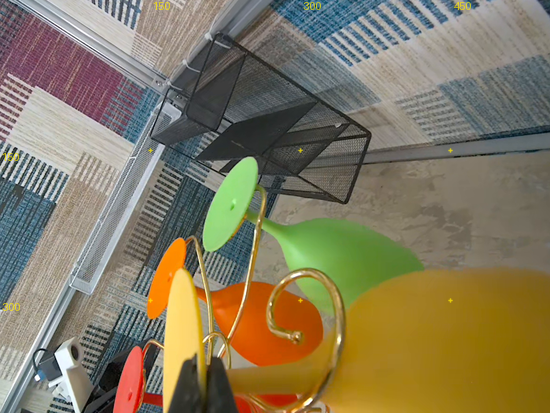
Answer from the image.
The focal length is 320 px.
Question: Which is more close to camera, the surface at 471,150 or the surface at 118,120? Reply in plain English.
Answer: The surface at 471,150 is nearer the lens.

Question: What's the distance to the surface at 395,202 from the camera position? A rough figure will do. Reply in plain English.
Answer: The camera is 59 centimeters from the surface at 395,202.

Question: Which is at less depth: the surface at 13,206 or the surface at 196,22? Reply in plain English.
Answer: The surface at 196,22 is closer.

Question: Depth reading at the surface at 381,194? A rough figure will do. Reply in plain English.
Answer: Depth: 62 centimeters.

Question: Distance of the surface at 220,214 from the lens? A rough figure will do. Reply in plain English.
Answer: 25 centimeters from the camera.

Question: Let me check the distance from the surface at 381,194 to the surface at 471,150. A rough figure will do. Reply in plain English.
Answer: ~14 centimeters

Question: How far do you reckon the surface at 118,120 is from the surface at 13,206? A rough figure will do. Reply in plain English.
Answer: ~31 centimeters

